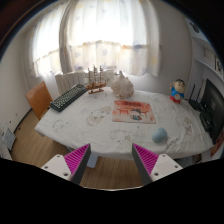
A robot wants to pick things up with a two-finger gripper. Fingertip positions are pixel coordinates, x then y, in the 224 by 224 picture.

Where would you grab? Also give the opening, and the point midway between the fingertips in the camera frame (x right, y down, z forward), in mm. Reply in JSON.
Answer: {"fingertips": [[155, 129], [165, 140]], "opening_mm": 82, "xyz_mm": [247, 120, 388]}

